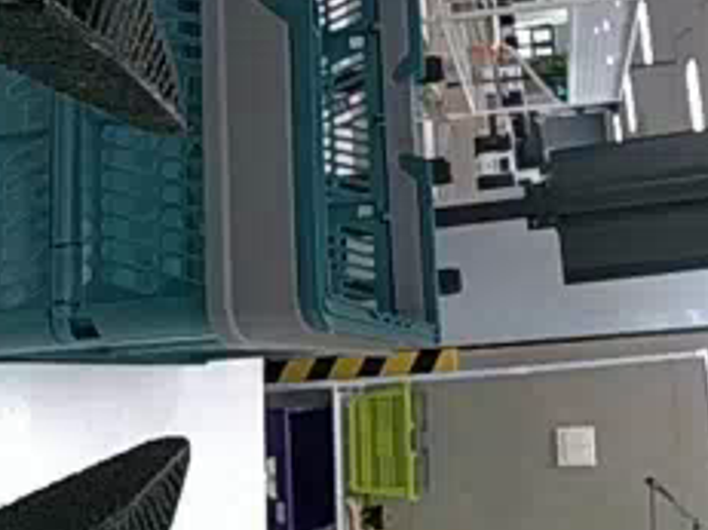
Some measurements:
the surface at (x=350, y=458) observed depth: 2.058 m.
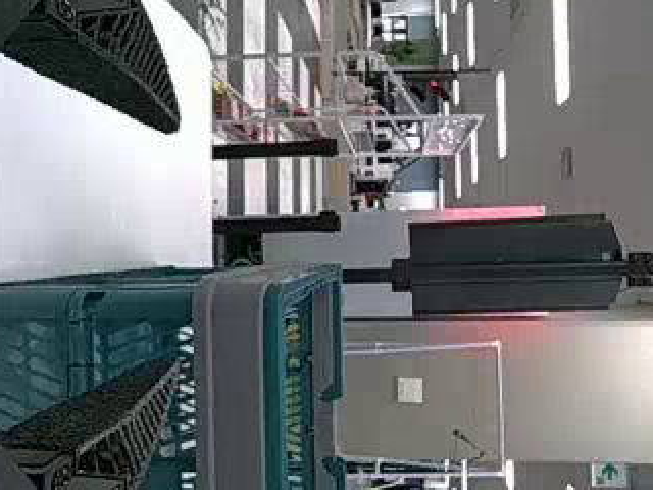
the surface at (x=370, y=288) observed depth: 2.347 m.
